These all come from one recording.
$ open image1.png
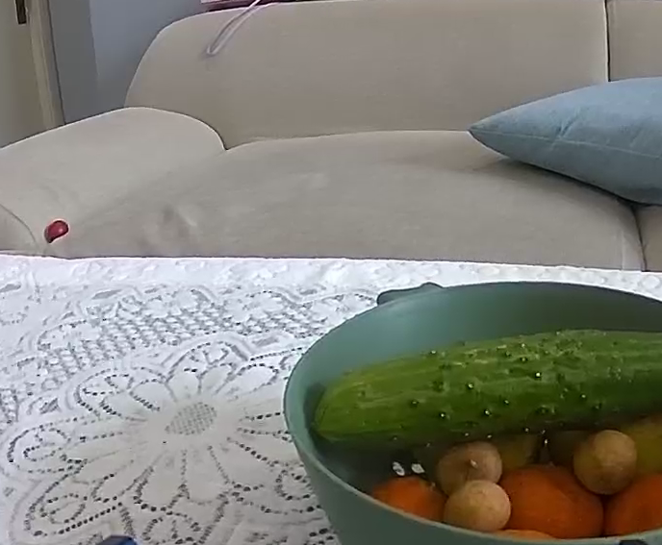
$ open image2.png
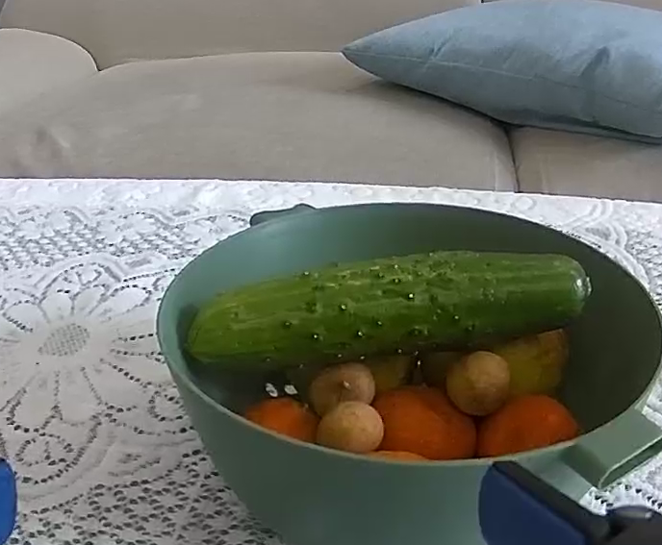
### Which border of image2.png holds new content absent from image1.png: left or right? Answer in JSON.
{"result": "right"}

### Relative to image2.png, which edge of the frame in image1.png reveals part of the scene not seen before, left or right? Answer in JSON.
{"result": "left"}

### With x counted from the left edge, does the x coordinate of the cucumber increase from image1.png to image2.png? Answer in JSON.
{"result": "no"}

